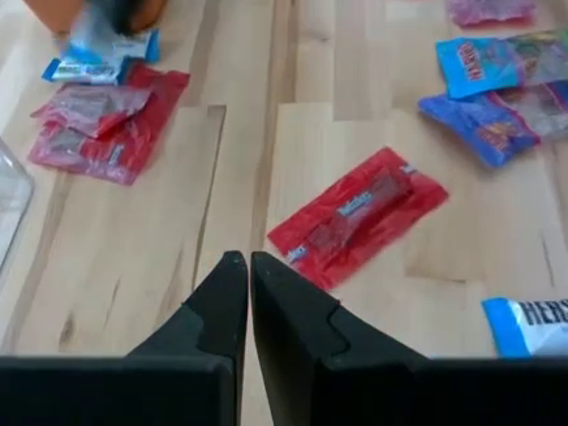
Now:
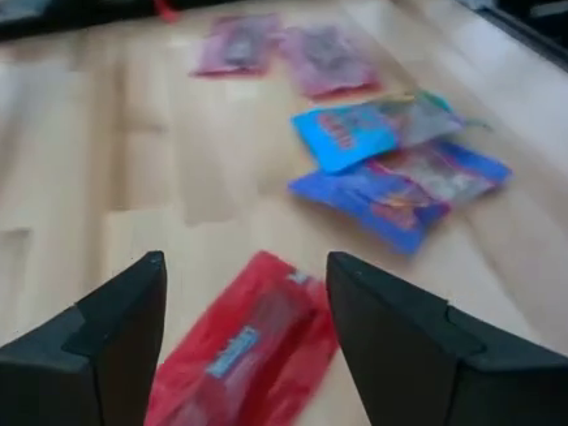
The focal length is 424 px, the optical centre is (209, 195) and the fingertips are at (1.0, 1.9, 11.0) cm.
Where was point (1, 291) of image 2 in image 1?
[210, 145]
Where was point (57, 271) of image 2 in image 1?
[245, 137]
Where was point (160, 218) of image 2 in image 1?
[317, 112]
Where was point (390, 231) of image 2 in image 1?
[484, 150]
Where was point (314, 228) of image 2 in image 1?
[430, 136]
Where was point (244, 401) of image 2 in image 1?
[356, 231]
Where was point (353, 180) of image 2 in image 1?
[470, 107]
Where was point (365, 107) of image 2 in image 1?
[504, 43]
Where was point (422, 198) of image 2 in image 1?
[521, 130]
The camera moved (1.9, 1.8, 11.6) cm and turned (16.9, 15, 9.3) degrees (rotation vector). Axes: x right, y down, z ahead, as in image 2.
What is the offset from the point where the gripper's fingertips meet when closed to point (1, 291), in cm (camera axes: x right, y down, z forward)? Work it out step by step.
In image 1: (210, 145)
Lens distortion: small
Without the rotation = (210, 145) rotated by (-16.9, -15, -9.3) degrees = (98, 282)
Parallax in x = 98 - 1 = 97 px
Pixels from centre = 98 - 209 = -111 px
Depth = (focal length · move right - pixels from centre · move ahead) / parallax = (424 · 1.9 - (-111) · 11.6) / 97 = (805.6 - (-1287.6)) / 97 = 2093.2 / 97 = 21.6 cm
Right of the camera = (x - centre x) · depth / focal length = (1 - 209) · 21.6 / 424 = -10.6 cm
Down from the camera = (y - centre y) · depth / focal length = (291 - 195) · 21.6 / 424 = 4.9 cm
From the fingertips = (right, down, depth) - fingertips = (-10.6, 4.9, 21.6) - (1.0, 1.9, 11.0) = (-11.6, 3.0, 10.6) cm
Between the fingers? no
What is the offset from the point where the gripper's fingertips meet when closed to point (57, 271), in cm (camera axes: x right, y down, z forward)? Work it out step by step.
In image 1: (245, 137)
Lens distortion: small
Without the rotation = (245, 137) rotated by (-16.9, -15, -9.3) degrees = (133, 267)
Parallax in x = 133 - 57 = 76 px
Pixels from centre = 133 - 209 = -76 px
Depth = (focal length · move right - pixels from centre · move ahead) / parallax = (424 · 1.9 - (-76) · 11.6) / 76 = (805.6 - (-881.6)) / 76 = 1687.2 / 76 = 22.2 cm
Right of the camera = (x - centre x) · depth / focal length = (57 - 209) · 22.2 / 424 = -8.0 cm
Down from the camera = (y - centre y) · depth / focal length = (271 - 195) · 22.2 / 424 = 4.0 cm
From the fingertips = (right, down, depth) - fingertips = (-8.0, 4.0, 22.2) - (1.0, 1.9, 11.0) = (-9.0, 2.1, 11.2) cm
Between the fingers? no
